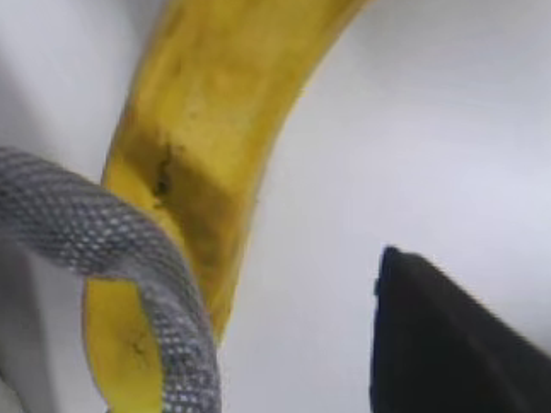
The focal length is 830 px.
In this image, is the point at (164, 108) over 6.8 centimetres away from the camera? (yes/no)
yes
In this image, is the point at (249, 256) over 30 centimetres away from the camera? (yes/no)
no
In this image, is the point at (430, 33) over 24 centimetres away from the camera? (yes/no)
no
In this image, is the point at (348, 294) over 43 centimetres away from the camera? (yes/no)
no
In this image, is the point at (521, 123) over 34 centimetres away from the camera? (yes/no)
no
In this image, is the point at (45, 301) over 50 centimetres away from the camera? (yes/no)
no
